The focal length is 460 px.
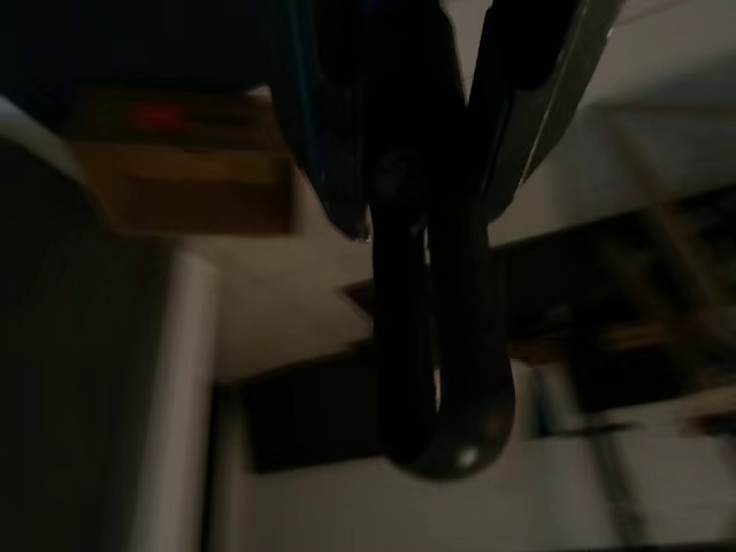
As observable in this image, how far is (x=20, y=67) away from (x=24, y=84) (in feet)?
0.126

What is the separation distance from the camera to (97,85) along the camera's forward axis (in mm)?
970

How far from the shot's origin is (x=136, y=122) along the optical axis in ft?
3.053

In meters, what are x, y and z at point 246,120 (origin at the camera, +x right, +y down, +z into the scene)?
(-0.258, -0.341, 0.983)

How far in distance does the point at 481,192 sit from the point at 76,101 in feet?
3.882

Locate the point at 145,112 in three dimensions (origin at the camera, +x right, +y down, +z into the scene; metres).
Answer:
(-0.458, -0.346, 0.948)

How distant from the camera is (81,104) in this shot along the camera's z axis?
94.0 centimetres

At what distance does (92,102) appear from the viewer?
945mm

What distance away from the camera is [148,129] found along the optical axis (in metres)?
0.927

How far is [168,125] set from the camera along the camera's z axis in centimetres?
93.9

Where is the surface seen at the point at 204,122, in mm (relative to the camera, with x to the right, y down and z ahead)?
(-340, -328, 957)

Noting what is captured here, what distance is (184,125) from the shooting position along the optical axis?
3.098ft

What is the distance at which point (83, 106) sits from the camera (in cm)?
93.7

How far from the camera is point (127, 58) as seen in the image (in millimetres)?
930
